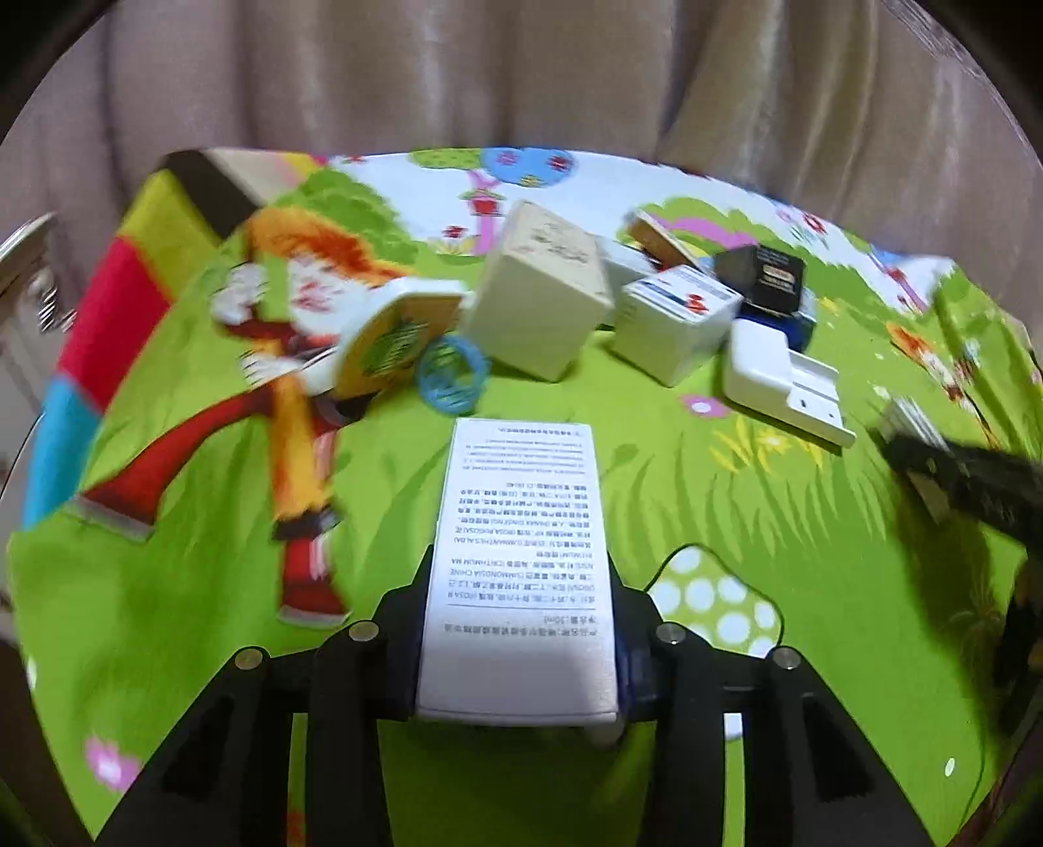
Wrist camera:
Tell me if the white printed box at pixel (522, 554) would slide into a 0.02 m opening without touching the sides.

No.

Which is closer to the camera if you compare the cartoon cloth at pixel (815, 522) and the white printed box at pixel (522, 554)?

The white printed box.

